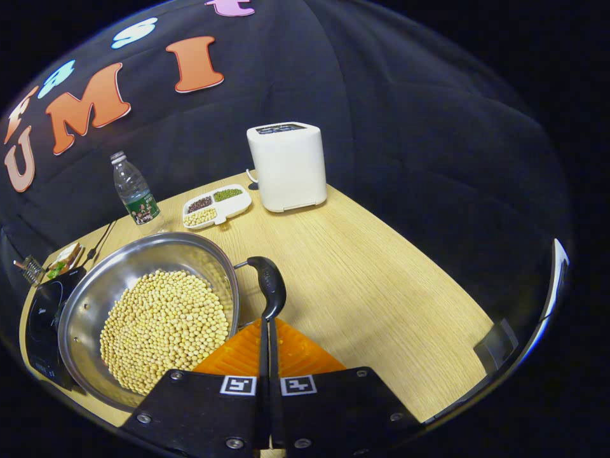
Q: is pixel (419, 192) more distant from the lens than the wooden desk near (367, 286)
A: yes
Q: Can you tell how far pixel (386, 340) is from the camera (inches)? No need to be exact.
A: I'd estimate 7 inches.
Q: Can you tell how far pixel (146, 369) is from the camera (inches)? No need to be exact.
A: Pixel (146, 369) sits about 5 inches away.
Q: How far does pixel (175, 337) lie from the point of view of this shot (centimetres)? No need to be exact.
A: Somewhere near 17 centimetres.
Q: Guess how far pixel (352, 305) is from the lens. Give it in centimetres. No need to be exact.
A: Looks like 22 centimetres.
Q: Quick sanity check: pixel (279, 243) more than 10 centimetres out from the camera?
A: yes
